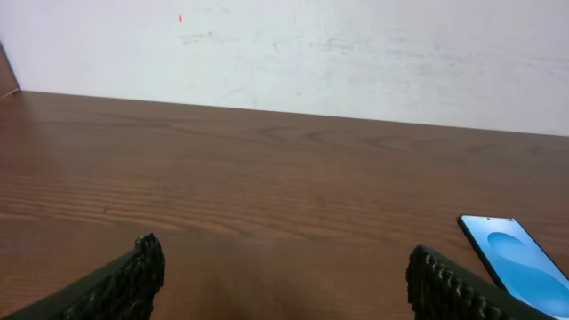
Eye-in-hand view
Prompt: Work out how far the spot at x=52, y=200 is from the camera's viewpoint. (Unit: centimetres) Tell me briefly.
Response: The z-distance from the camera to the spot at x=52, y=200 is 34.1 cm.

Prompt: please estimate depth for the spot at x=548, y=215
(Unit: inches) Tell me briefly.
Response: The camera is separated from the spot at x=548, y=215 by 15.4 in.

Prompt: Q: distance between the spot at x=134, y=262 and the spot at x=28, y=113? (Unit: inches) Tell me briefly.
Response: A string stretched from the spot at x=134, y=262 to the spot at x=28, y=113 would measure 24.9 in.

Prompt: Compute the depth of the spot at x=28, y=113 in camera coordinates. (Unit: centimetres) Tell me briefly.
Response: The spot at x=28, y=113 has a depth from the camera of 52.8 cm.

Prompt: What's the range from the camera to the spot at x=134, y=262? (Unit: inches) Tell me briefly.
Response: The spot at x=134, y=262 is at a depth of 3.2 in.

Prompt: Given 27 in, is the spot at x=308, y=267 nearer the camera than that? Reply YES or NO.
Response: YES

